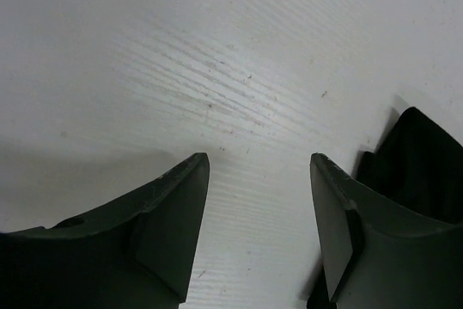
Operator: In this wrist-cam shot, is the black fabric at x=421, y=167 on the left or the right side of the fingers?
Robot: The answer is right.
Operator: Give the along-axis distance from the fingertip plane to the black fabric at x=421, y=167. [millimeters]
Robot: Approximately 61 mm.
